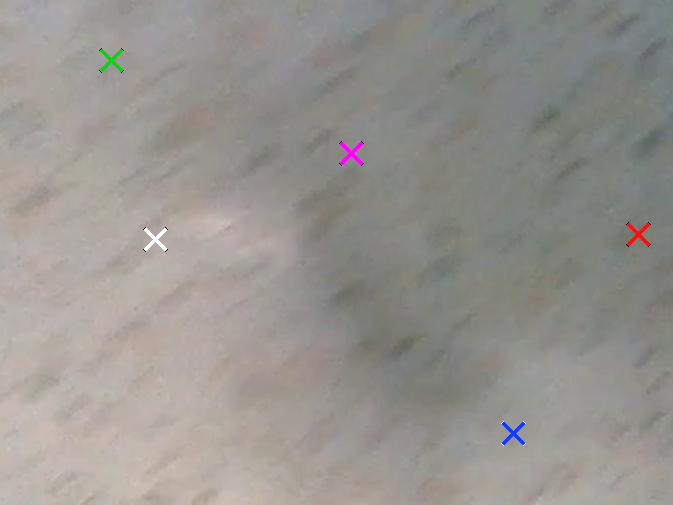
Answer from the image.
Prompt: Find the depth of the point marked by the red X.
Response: 9.5 cm

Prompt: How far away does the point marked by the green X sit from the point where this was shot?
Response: 9.8 cm

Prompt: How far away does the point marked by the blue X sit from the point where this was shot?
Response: 11.3 cm

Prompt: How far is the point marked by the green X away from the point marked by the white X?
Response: 2.3 cm

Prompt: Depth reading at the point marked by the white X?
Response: 11.0 cm

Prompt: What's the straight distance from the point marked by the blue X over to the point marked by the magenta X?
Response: 4.3 cm

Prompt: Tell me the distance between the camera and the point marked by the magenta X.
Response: 9.8 cm

